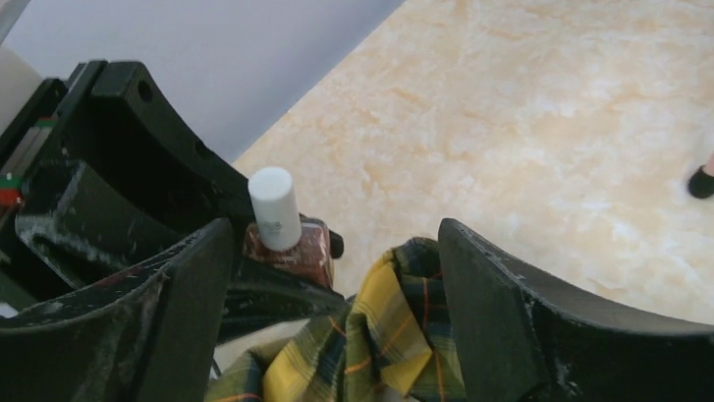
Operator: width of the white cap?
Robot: 1.5 cm.
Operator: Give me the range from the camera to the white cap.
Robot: 14.4 cm.
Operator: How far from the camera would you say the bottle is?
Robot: 15.9 cm.
